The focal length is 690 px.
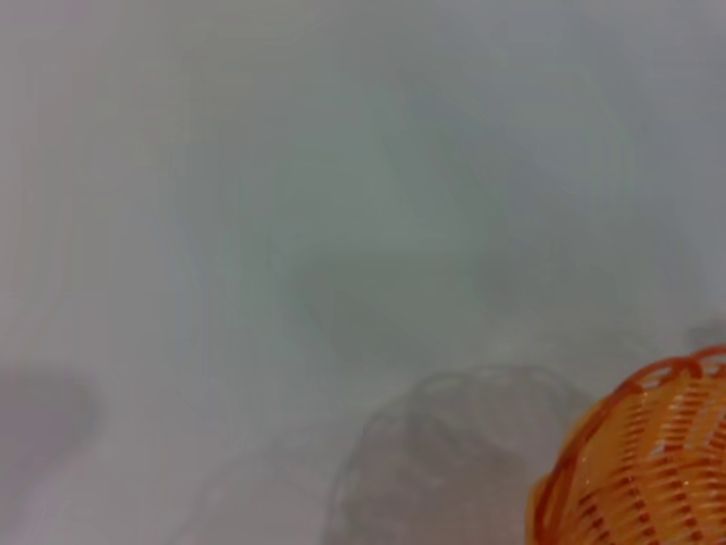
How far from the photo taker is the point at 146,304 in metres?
0.25

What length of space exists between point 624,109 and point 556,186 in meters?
0.11

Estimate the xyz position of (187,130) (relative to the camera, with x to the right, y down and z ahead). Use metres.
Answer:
(-0.070, -0.061, 0.289)

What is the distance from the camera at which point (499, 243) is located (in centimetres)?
34.8

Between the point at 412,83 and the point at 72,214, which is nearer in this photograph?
the point at 72,214

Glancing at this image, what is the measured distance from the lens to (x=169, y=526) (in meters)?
0.22

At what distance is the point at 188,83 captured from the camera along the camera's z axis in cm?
30.0

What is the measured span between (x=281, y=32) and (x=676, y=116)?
0.974 ft

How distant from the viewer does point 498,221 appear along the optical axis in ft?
1.16

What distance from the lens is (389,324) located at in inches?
11.61

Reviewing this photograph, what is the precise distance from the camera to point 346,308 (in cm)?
28.8

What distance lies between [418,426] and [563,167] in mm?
196

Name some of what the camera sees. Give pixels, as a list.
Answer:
- basket (647,466)

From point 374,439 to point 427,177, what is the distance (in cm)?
13.8

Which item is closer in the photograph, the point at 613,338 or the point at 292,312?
the point at 292,312

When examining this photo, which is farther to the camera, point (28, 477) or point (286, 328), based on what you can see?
point (286, 328)

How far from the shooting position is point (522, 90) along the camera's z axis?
1.349 feet

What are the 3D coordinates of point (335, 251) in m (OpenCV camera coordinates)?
(-0.009, -0.010, 0.298)
